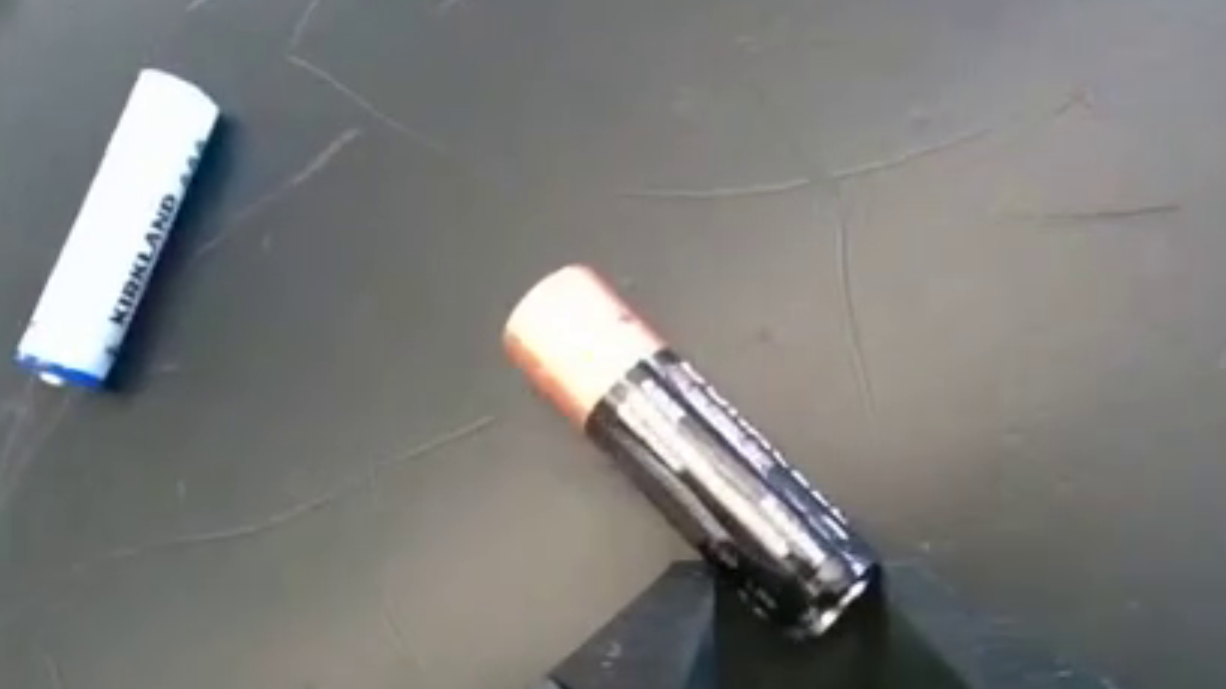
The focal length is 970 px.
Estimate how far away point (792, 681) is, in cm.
10.5
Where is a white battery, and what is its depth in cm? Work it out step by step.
Position in the image: (121, 229)
Opposite edges: (54, 385), (189, 81)
Size in pixels = √((189 - 54)² + (385 - 81)²) = 333 px
Real size ≈ 4.3 cm
Distance = focal length × real size / size in pixels = 970 × 4.3 / 333 = 12.5 cm
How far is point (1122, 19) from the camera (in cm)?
11.2
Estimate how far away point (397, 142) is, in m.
0.13
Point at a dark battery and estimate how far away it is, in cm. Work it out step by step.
Position in the image: (696, 459)
Opposite edges: (529, 292), (844, 607)
Size in pixels = √((844 - 529)² + (607 - 292)²) = 445 px
Real size ≈ 5.1 cm
Distance = focal length × real size / size in pixels = 970 × 5.1 / 445 = 11.1 cm
